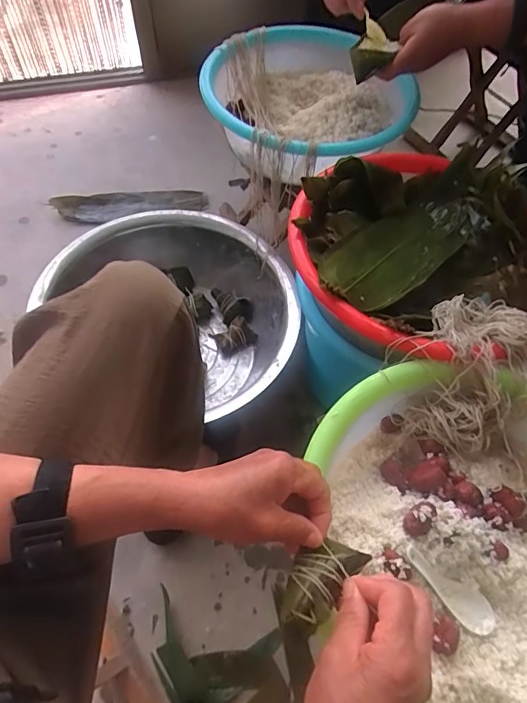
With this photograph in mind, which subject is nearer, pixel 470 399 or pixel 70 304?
pixel 70 304

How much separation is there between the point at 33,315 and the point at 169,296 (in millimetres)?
113

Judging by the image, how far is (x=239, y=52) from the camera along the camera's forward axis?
91.3 cm

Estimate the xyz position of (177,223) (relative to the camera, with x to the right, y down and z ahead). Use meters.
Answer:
(-0.178, -0.264, 0.949)

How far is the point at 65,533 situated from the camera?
29.2cm

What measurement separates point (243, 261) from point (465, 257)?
1.659ft

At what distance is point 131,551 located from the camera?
2.423ft

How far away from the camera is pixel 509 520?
1.587 ft

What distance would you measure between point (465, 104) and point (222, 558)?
4.303ft

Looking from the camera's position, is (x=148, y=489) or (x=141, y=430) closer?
(x=148, y=489)

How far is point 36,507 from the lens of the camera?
0.288 meters

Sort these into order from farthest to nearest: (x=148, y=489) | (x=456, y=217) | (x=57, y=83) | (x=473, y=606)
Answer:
(x=57, y=83) > (x=456, y=217) > (x=473, y=606) > (x=148, y=489)

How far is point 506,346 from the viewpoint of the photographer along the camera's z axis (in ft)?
1.688

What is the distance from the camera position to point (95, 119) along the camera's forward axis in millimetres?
1370

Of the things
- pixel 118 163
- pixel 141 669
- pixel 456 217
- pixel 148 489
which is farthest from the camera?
pixel 118 163

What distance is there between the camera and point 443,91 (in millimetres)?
1548

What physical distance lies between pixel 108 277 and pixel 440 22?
0.672 metres

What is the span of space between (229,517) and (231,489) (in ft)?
0.062

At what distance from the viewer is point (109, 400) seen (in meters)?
0.366

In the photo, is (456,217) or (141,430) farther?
(456,217)

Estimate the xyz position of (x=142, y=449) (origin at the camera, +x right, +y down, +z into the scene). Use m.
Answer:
(-0.105, 0.084, 0.398)

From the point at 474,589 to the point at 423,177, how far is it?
1.949 ft

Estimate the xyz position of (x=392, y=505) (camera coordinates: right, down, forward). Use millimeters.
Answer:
(133, 158, 473)
